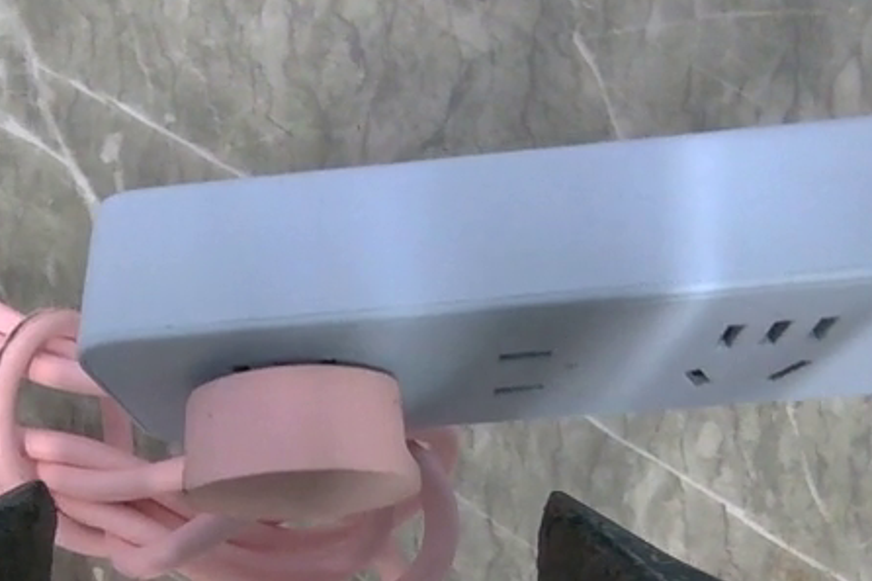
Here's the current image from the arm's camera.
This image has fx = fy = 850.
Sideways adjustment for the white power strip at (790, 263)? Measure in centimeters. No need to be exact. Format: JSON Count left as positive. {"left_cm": -6}
